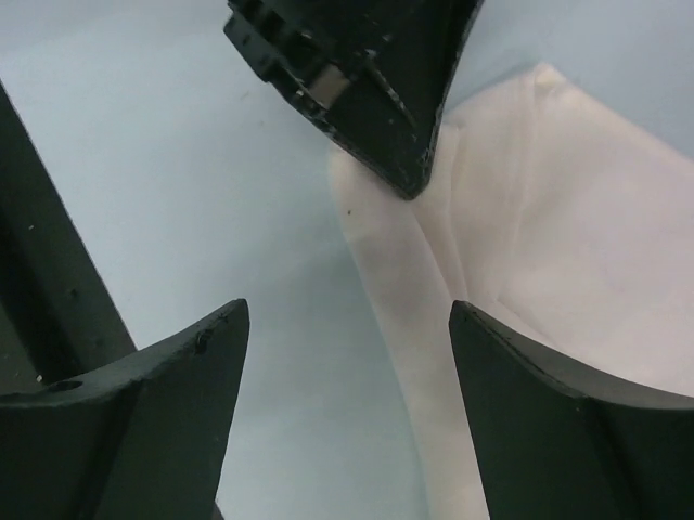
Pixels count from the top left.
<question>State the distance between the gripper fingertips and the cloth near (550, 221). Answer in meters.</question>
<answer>0.120</answer>
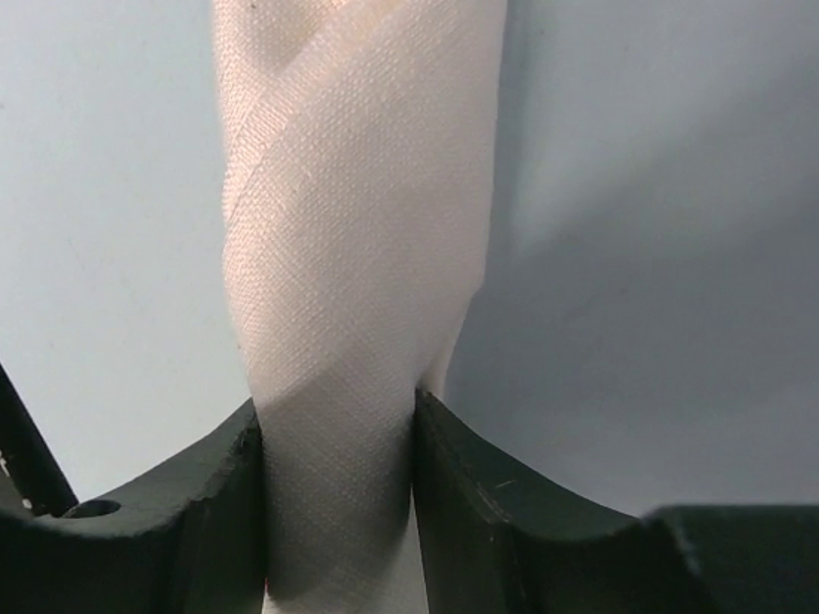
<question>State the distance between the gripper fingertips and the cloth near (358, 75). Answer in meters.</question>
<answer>0.078</answer>
